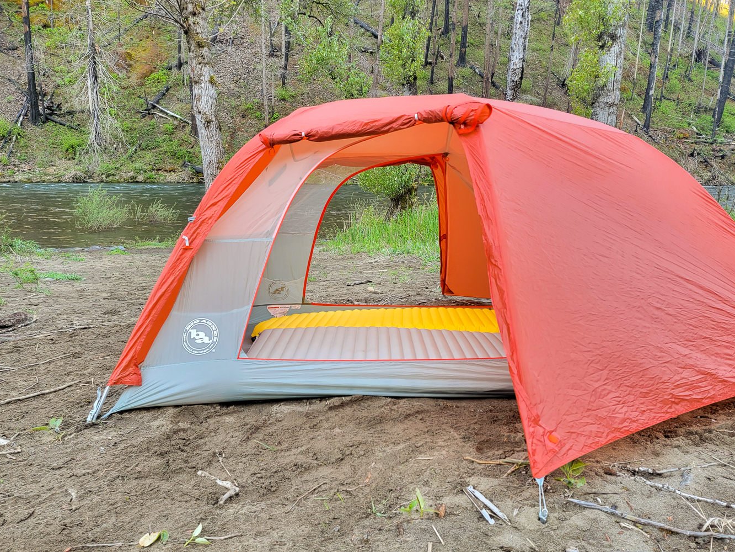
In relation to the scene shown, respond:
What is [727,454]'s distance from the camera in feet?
7.25

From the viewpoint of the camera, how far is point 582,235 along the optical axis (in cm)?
245

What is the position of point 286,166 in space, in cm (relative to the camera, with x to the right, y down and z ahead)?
(-48, -66, 308)

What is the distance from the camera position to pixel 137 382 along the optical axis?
113 inches

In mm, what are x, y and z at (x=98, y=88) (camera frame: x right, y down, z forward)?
(-6034, -4223, 11593)

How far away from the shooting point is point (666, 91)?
31.4 m

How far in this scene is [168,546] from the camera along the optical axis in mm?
1839

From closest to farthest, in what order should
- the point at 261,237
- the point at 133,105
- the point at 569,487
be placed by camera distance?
the point at 569,487 → the point at 261,237 → the point at 133,105

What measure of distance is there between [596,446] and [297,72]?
26.6 meters

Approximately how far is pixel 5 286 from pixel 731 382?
240 inches

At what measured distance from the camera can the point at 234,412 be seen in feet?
9.27

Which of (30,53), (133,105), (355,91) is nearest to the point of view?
(355,91)

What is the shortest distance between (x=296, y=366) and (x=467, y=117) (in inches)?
64.2

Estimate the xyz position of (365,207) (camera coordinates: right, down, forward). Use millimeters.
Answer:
(-30, -1458, 10816)

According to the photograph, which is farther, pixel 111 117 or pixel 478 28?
pixel 478 28

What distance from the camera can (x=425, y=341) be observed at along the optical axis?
3.28m

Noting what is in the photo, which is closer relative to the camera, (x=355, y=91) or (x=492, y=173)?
(x=492, y=173)

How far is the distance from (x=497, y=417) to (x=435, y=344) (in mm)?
701

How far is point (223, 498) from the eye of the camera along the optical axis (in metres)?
2.09

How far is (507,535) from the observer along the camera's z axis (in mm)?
1788

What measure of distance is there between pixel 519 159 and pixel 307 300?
116 inches

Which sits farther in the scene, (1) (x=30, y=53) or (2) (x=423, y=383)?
(1) (x=30, y=53)

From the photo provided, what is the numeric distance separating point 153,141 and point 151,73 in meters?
5.62
